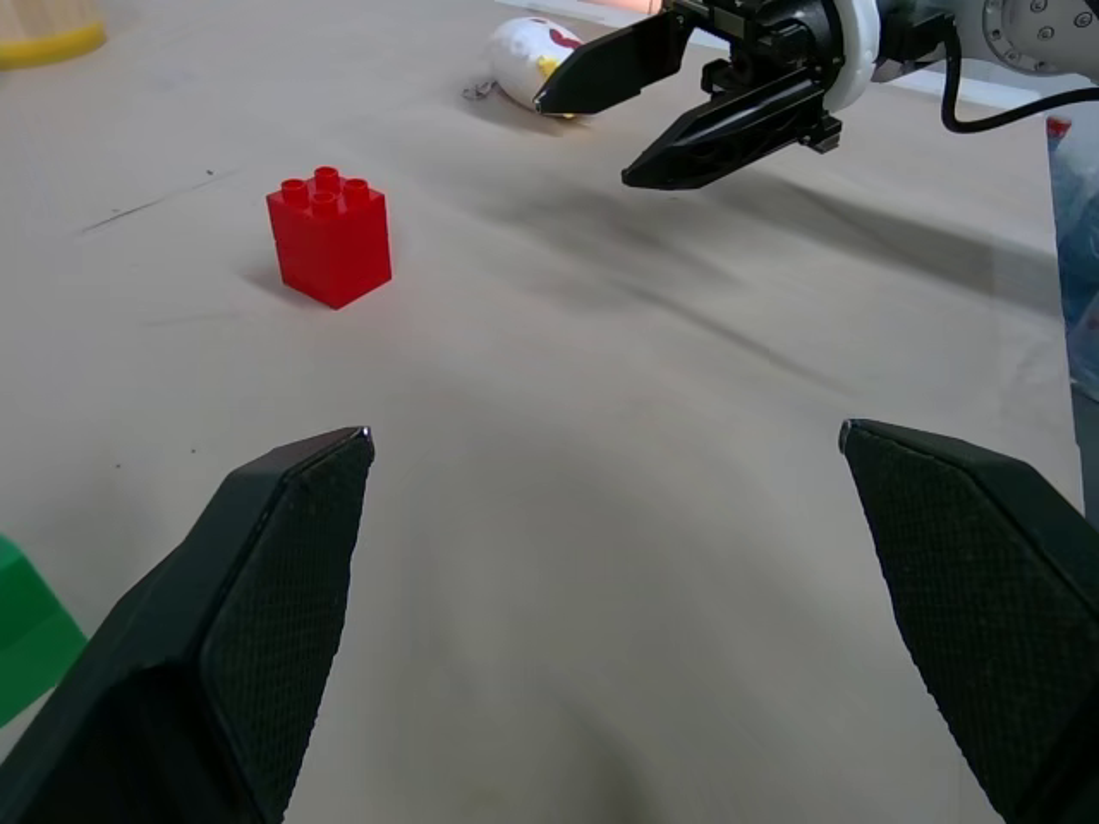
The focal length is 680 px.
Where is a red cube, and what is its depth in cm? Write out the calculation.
Location: (330, 230)
Edge pixels: (319, 169), (346, 303)
Apparent size = √((346 − 319)² + (303 − 169)²) = 137 px
Real size ≈ 4.9 cm
Distance = focal length × real size / apparent size = 680 × 4.9 / 137 = 24.3 cm
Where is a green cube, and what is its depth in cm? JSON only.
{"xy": [43, 642], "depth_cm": 13.8}
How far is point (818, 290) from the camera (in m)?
0.300
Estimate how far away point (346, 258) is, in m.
0.250
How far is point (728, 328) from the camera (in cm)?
27.1
